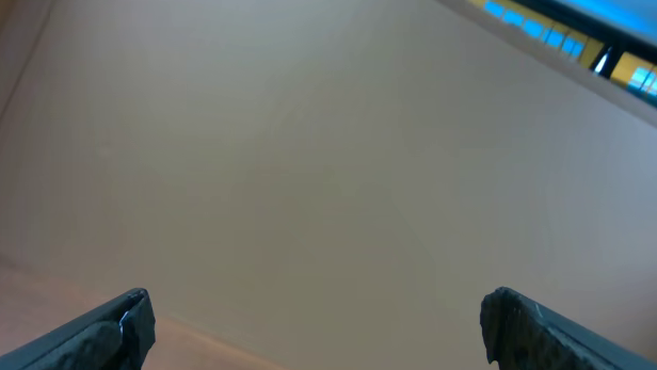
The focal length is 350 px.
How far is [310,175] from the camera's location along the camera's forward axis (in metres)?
0.627

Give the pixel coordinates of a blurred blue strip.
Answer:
(537, 33)

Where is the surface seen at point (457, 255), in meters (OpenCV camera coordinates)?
(0.245, 0.134, 0.661)

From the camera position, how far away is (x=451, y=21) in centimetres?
61.3

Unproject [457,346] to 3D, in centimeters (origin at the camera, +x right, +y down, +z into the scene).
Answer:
(24.9, 31.3, 67.1)

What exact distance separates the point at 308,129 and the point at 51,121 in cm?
44.2

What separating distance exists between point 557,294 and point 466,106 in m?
0.413

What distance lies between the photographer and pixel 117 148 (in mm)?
596

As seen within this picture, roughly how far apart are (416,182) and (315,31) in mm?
326

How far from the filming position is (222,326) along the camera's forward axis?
2.065 feet

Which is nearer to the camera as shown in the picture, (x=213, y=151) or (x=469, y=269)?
(x=213, y=151)

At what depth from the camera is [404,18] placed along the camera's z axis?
608mm

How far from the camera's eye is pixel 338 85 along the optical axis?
61.7 cm

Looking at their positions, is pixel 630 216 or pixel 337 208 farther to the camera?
pixel 630 216

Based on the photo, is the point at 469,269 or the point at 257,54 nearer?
the point at 257,54

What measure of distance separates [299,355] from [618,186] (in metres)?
0.696

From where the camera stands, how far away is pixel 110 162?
596 millimetres

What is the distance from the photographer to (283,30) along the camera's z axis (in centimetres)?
59.9
